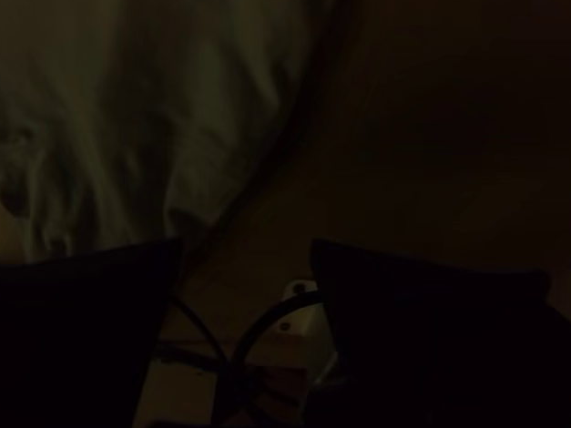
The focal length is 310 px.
Input: the point at <475, 213> further from lens than the point at <490, 95>
Answer yes or no.
Output: Yes
Input: What's the range from the camera to the point at <383, 24>?
Output: Approx. 127 mm
Input: What's nearer the camera in this picture, the point at <473, 111> or the point at <289, 55>?
Output: The point at <289, 55>
Input: Which has the larger depth value, the point at <26, 96> or the point at <188, 353>?
Output: The point at <188, 353>
